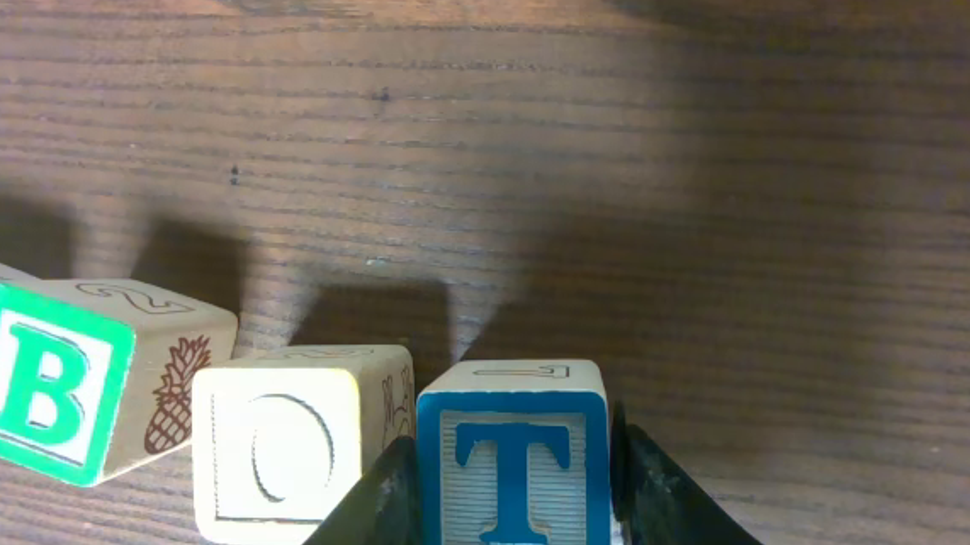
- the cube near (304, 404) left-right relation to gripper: left
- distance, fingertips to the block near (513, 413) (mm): 17
